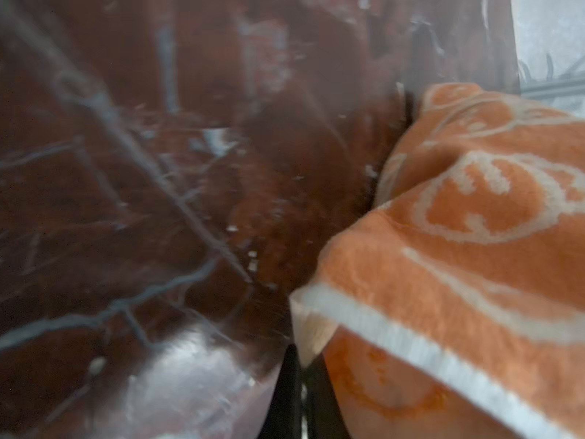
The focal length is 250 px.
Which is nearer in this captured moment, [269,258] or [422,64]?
[269,258]

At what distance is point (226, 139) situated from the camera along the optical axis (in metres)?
0.096

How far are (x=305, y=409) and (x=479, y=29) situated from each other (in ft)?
1.301

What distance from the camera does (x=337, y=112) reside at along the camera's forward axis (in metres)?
0.134

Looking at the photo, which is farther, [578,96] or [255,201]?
[578,96]

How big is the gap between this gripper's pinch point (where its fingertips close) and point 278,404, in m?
0.029

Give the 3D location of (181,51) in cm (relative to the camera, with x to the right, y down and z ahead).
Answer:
(-3.5, -5.1, 8.1)

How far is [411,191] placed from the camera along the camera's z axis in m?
0.119

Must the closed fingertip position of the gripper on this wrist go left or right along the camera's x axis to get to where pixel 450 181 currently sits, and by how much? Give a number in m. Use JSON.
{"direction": "right", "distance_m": 0.068}

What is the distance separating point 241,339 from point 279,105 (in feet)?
0.328

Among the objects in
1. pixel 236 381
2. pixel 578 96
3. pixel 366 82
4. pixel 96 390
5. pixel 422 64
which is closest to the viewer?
pixel 96 390

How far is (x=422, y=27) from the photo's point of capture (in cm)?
18.5

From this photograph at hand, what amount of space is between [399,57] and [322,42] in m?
0.081

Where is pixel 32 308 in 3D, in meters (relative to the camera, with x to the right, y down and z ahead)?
(-0.067, 0.022, 0.068)

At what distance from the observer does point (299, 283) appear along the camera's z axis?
135 mm

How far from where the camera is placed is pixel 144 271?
0.276ft

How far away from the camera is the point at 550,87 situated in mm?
568

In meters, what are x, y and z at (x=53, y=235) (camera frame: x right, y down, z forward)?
(-0.063, 0.004, 0.068)

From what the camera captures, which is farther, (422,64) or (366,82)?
(422,64)

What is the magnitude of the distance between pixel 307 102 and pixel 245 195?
53 mm

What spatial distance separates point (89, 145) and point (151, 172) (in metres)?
0.016

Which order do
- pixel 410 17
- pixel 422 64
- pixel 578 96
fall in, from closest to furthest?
1. pixel 410 17
2. pixel 422 64
3. pixel 578 96

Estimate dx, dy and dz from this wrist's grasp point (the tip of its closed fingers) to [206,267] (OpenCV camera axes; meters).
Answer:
(-0.038, -0.033, 0.004)

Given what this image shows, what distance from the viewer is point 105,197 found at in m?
0.074

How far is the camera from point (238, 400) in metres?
0.119

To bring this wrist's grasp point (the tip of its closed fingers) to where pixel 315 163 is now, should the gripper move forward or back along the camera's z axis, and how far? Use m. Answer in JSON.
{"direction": "forward", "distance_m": 0.035}

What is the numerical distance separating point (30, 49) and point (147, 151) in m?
0.030
